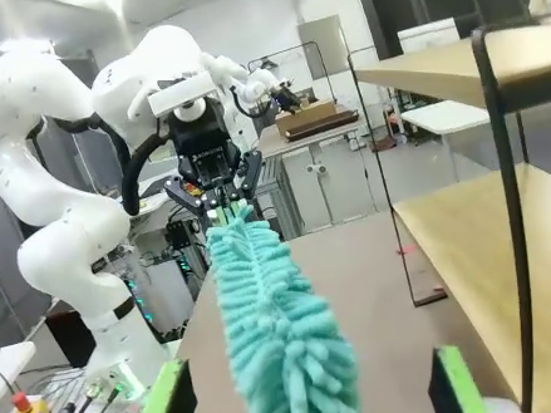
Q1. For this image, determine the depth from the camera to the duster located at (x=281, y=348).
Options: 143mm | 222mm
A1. 222mm

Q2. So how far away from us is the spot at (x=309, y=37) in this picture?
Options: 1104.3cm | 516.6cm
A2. 516.6cm

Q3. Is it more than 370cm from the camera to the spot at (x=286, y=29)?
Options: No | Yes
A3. Yes

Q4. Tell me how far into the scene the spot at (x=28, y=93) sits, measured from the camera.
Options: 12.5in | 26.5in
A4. 26.5in

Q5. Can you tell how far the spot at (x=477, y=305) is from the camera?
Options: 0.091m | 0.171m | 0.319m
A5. 0.319m

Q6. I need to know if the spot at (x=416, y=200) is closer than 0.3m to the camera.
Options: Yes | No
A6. No

